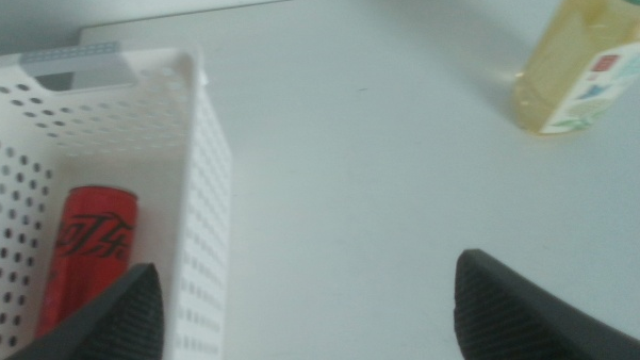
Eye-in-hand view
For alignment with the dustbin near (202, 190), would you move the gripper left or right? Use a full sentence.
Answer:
To center on the dustbin near (202, 190), the arm must translate left.
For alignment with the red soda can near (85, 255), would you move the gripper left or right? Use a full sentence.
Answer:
To center on the red soda can near (85, 255), the arm must translate left.
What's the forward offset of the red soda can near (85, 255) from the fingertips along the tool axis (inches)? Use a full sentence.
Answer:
In the pointing direction, the distance still to close between the jaws and the red soda can near (85, 255) is 8.0in.
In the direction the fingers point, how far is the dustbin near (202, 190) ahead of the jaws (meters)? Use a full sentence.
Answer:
Moving straight along its axis, the tool tip reaches the level of the dustbin near (202, 190) after 0.186m.
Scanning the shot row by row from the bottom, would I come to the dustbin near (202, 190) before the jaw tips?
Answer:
No.
